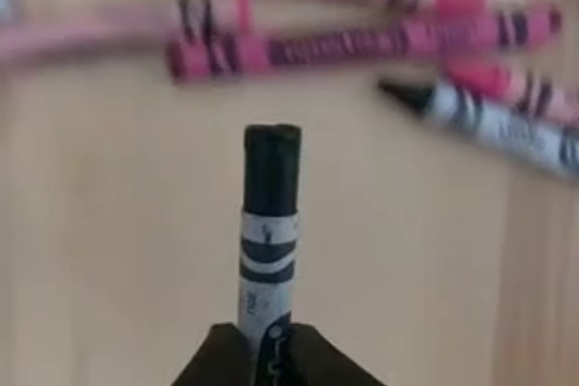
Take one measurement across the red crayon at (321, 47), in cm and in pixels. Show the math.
True size ≈ 8.2 cm
Edge pixels: (170, 62), (560, 24)
Size in pixels = √((560 − 170)² + (62 − 24)²) = 392 px
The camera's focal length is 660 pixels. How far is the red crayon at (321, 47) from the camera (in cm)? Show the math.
Distance from the camera = focal length × true size / size in pixels = 660 × 8.2 / 392 = 13.8 cm
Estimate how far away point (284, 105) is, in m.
0.137
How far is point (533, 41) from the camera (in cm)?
13.6
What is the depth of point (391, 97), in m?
0.138
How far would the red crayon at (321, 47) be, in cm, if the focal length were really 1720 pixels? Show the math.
Distance from the camera = focal length × true size / size in pixels = 1720 × 8.2 / 392 = 36.0 cm
